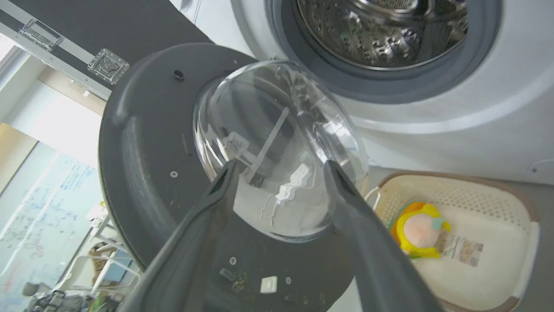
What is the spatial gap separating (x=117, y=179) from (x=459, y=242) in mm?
655

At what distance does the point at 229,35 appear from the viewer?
475mm

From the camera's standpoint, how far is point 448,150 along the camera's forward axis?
0.448 metres

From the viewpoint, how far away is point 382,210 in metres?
0.555

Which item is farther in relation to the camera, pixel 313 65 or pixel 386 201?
pixel 386 201

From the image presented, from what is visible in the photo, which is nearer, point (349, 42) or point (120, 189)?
point (120, 189)

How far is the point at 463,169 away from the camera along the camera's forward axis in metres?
0.478

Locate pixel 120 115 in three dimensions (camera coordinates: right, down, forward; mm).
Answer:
(-152, -38, 204)

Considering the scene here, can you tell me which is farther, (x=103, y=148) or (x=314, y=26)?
(x=314, y=26)

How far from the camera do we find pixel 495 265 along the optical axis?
0.403 metres

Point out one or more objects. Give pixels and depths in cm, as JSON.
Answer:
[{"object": "yellow toy", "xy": [417, 232], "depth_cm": 43.6}]

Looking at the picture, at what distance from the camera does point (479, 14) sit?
0.228 m

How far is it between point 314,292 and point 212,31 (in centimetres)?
54.3

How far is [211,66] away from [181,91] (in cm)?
7.0

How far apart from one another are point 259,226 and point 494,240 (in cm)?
52.6

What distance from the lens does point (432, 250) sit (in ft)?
1.432

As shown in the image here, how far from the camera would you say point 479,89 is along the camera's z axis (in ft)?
0.997

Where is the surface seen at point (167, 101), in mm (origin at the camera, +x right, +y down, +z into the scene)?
(-122, -59, 237)
